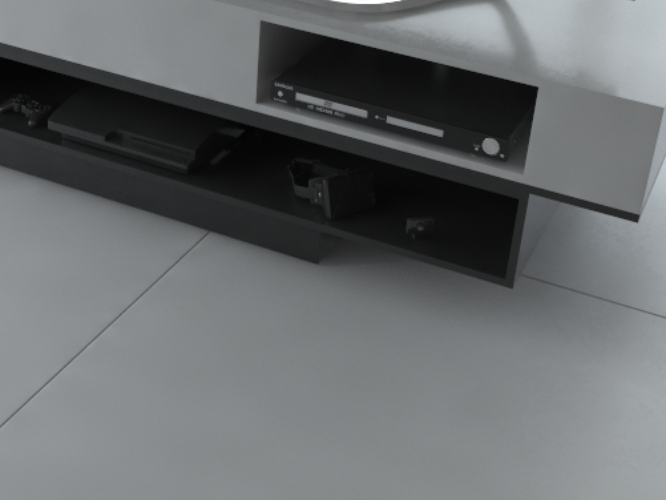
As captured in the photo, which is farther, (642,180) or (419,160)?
(419,160)

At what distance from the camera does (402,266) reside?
2250 millimetres

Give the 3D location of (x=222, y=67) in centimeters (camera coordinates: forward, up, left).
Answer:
(203, 32, 19)

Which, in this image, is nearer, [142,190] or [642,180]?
[642,180]

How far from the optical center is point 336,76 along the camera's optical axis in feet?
6.70

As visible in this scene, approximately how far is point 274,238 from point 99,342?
1.37 feet

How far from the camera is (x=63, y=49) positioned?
216cm

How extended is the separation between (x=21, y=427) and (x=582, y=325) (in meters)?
0.99

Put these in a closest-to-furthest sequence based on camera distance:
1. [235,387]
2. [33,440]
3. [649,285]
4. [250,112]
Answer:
[33,440] → [235,387] → [250,112] → [649,285]

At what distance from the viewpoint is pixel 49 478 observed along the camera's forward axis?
1.71 metres

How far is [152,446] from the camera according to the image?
1.79m

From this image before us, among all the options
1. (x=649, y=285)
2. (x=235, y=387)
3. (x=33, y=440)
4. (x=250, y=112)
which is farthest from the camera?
(x=649, y=285)

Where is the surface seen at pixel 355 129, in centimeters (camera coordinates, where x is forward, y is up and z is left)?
(199, 20, -4)

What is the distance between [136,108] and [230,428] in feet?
2.47

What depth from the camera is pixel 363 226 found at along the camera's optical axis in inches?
83.1

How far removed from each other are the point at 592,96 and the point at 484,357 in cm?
51

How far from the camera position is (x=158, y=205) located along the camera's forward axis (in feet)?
7.60

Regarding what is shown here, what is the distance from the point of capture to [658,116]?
1.76 meters

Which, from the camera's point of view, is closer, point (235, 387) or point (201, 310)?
point (235, 387)

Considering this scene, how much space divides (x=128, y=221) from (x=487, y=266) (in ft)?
2.38

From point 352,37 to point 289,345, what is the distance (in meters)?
0.53

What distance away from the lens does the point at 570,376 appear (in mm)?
2007

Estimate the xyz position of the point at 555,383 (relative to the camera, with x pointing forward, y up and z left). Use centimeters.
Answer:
(199, -22, -37)
